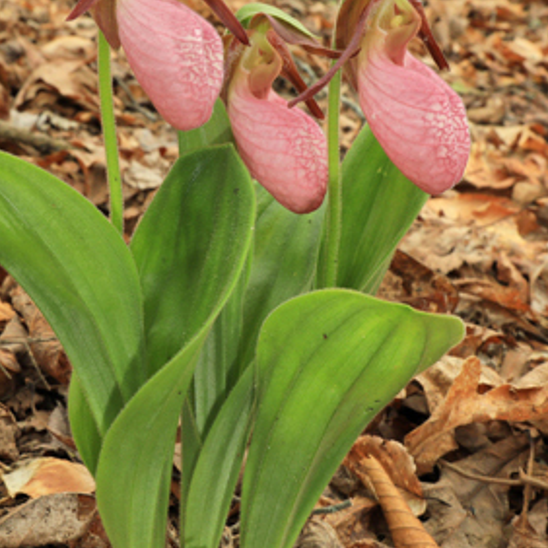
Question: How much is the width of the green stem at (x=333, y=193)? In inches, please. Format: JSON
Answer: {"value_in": 0.2}

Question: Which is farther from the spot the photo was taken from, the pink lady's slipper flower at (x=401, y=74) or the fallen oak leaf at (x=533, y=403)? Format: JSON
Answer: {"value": "fallen oak leaf"}

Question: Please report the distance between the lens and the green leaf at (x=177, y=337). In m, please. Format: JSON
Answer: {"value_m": 0.462}

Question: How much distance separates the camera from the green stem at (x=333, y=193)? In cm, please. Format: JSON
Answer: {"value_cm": 43.8}

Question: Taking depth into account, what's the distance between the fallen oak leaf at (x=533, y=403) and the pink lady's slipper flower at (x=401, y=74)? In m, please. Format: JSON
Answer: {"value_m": 0.239}

